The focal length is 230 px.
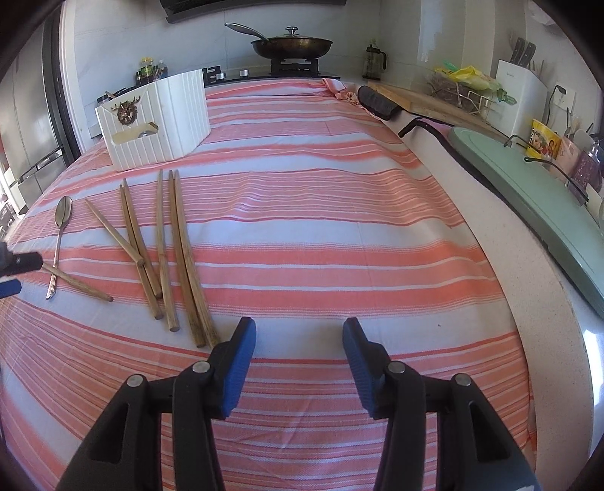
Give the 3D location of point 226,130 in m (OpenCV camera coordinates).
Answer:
(-0.120, -0.220, 0.335)

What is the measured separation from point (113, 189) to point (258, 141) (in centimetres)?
22.1

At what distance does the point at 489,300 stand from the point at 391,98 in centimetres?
35.5

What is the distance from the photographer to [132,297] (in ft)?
0.438

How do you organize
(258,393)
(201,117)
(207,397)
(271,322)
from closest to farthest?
(207,397) < (258,393) < (271,322) < (201,117)

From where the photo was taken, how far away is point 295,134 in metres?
0.306

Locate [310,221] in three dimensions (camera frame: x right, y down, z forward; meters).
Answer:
(0.010, -0.031, 0.180)

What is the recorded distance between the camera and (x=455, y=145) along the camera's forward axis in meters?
0.158

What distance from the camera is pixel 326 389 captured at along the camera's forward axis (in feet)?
0.331

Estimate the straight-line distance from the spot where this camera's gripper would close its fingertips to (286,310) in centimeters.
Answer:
1.2

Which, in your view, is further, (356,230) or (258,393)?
(356,230)

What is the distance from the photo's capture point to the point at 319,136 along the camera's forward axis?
29.6 cm

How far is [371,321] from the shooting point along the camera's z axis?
12.5 cm

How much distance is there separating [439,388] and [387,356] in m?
0.026

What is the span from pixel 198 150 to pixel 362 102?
39.2 centimetres

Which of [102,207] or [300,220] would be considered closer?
[300,220]

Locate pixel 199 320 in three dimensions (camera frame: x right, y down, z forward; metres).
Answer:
(-0.058, 0.035, 0.125)

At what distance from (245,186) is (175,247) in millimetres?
94

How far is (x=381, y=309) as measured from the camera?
0.424 ft

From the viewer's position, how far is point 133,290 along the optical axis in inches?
5.41

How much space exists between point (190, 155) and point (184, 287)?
232 millimetres

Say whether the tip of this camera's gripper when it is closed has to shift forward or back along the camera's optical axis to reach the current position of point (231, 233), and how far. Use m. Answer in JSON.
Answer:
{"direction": "forward", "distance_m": 0.044}

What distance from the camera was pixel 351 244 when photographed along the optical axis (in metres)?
0.164

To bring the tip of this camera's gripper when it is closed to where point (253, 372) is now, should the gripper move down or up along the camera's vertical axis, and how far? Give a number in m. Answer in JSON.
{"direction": "down", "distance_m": 0.020}

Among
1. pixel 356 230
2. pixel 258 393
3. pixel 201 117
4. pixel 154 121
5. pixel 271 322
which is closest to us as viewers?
pixel 258 393

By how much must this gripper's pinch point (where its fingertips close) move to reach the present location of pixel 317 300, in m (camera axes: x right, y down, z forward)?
(0.010, -0.013, 0.006)

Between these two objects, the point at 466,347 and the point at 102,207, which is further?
the point at 102,207
